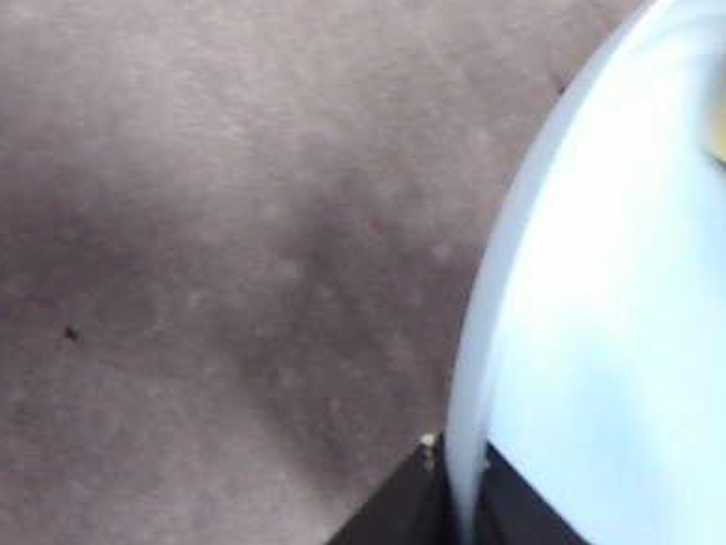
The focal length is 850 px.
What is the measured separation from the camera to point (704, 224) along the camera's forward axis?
17.1 centimetres

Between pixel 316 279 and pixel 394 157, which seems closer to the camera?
pixel 316 279

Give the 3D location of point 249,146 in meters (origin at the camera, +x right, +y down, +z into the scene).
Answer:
(-0.037, -0.041, 0.284)

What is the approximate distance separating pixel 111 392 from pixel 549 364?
14.9 cm

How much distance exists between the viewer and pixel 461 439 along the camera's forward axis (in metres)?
0.113

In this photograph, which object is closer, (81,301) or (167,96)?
(81,301)

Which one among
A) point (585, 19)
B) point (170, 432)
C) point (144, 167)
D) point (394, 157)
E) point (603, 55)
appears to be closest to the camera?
point (603, 55)

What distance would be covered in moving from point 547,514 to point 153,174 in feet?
0.659

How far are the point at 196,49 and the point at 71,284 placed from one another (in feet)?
0.293

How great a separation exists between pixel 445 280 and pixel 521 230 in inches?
6.67

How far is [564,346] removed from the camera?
5.77 inches

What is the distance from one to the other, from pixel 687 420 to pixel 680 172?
50mm

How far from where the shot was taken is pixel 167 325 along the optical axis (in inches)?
10.21

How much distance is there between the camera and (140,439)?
247 millimetres

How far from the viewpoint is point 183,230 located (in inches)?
10.57

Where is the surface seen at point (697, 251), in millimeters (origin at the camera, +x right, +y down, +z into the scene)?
(69, -5, 169)

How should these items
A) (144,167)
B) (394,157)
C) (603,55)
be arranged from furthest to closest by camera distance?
(394,157) → (144,167) → (603,55)

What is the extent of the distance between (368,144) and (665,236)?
0.486 ft

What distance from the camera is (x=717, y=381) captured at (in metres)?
0.171

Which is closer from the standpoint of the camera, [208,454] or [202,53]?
[208,454]

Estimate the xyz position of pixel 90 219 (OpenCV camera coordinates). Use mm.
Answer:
(-81, -16, 265)

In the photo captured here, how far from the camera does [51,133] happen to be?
27.0 centimetres

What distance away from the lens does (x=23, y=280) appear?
0.257 m
